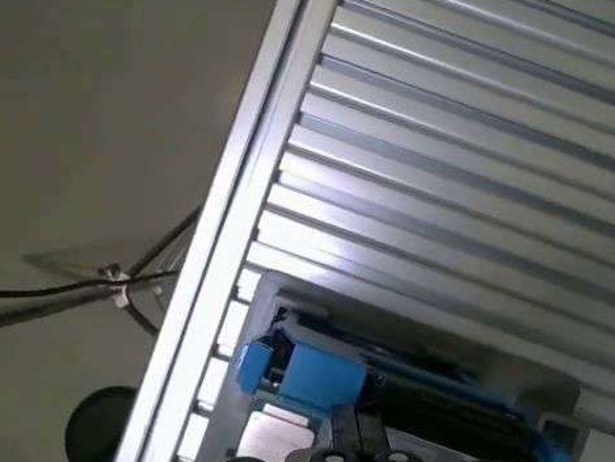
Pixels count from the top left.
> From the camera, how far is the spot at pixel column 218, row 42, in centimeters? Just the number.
113.9
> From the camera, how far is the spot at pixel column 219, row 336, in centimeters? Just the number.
33.6
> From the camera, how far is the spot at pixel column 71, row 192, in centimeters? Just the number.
112.5
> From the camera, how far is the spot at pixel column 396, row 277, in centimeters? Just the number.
33.1
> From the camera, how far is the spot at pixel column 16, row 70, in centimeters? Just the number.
115.6
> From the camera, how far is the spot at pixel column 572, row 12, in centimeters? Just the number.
33.9
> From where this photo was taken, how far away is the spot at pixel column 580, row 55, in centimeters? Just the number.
33.7
